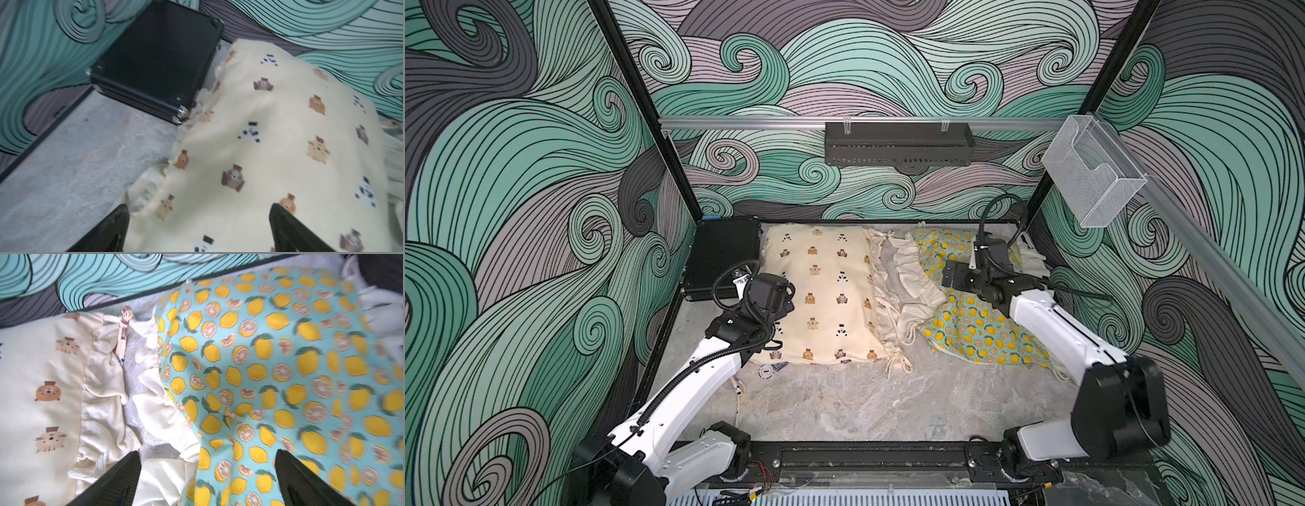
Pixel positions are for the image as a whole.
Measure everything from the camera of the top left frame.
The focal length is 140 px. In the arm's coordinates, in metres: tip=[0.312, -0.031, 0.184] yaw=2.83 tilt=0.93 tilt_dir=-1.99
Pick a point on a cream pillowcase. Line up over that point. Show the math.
Cream pillowcase: at (272, 152)
Spot straight below the gripper: (189, 204)
Gap right in the image ~ 0.103 m
Gap up in the image ~ 0.055 m
Image right, in the arm's axes = (cos(yaw), sin(yaw)) = (cos(2.83), sin(2.83)) = (-0.952, 0.307)
Image up, in the arm's axes = (-sin(yaw), cos(yaw)) = (-0.307, -0.952)
Move = gap right * image right + gap up * image up = 0.103 * (-0.952, 0.307) + 0.055 * (-0.307, -0.952) = (-0.115, -0.021) m
New position = tip + move = (0.312, -0.031) + (-0.115, -0.021) = (0.197, -0.052) m
Length of the move = sqrt((-0.115)**2 + (-0.021)**2) = 0.117 m
Lined up already (within 0.02 m)? 0.117 >= 0.02, so no
